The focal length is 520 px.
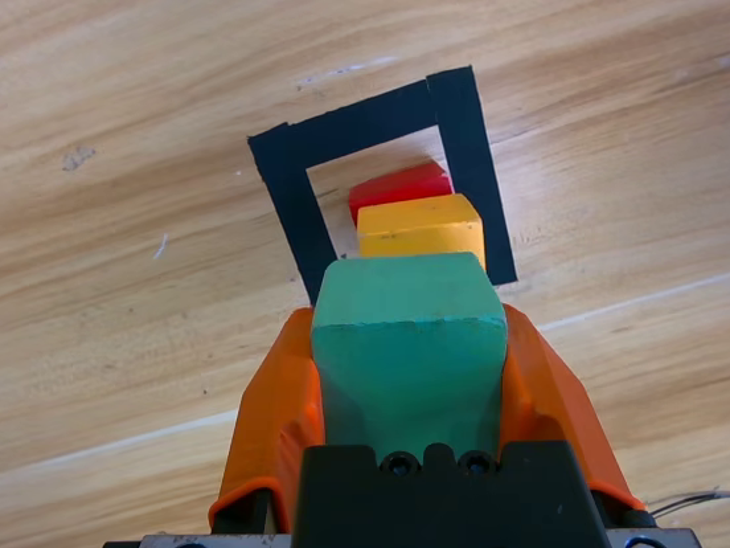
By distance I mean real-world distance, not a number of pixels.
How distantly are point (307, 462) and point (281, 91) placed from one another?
0.187 meters

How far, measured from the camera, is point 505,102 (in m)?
0.229

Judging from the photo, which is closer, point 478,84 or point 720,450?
point 478,84

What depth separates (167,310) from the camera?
26.2 centimetres

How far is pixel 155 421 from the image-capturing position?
283mm

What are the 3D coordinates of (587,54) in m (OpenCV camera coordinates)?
(0.095, -0.093, 0.222)

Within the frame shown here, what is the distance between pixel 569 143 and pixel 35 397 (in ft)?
0.988

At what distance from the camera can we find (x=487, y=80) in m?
0.226

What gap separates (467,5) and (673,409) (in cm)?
23.4

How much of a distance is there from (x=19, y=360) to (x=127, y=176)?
0.120 m

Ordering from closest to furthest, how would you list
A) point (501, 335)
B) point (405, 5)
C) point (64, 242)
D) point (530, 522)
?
point (530, 522) < point (501, 335) < point (405, 5) < point (64, 242)

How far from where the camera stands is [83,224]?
0.247m

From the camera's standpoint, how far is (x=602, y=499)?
79 millimetres

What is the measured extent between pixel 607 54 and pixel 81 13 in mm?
221

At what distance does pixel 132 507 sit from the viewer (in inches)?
11.93

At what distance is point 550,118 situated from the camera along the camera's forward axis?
23.1 centimetres

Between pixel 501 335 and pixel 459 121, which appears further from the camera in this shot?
pixel 459 121

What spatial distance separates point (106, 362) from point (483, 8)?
0.811ft

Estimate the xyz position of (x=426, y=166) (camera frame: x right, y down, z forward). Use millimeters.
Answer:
(27, -47, 231)

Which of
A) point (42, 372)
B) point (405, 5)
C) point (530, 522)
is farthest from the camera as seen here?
point (42, 372)

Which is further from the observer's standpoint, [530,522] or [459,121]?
[459,121]

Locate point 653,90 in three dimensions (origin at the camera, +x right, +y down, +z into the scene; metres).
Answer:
(0.126, -0.080, 0.227)

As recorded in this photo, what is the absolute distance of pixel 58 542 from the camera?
31.2cm
